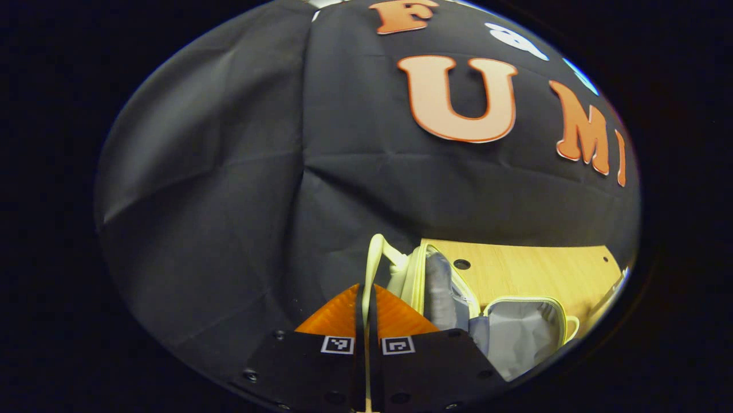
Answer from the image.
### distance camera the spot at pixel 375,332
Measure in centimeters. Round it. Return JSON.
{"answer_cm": 8}

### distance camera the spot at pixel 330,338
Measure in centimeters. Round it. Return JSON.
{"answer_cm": 6}

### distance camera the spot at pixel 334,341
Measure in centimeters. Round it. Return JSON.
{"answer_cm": 6}

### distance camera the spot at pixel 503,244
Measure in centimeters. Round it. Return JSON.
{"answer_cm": 49}

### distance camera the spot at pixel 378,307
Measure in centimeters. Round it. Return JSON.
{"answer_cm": 10}

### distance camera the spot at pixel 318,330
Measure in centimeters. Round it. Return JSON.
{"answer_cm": 8}

